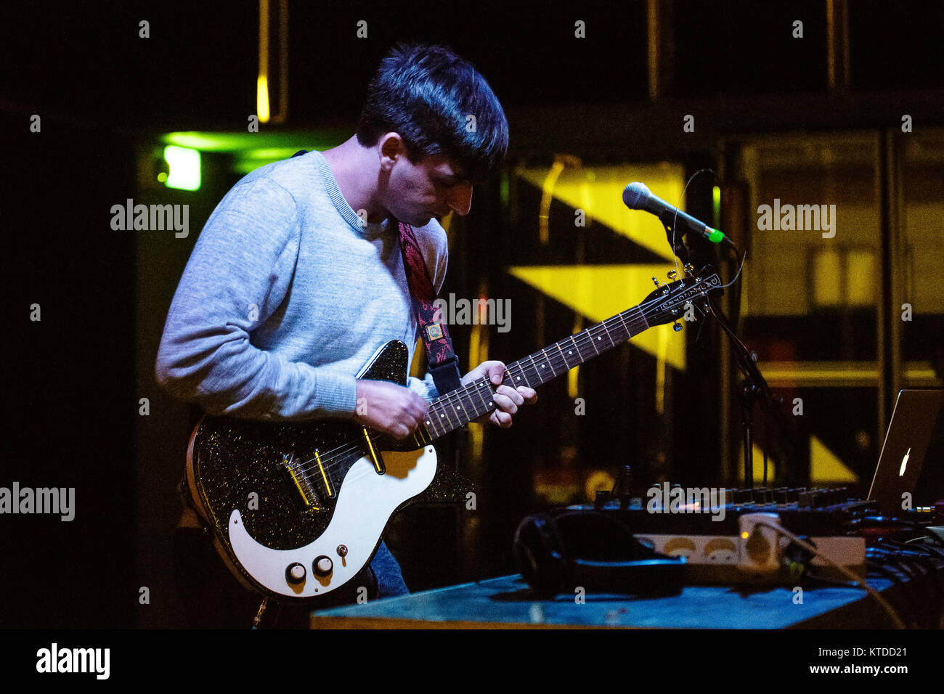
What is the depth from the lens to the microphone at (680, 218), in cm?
197.7
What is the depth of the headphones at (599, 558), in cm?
166.3
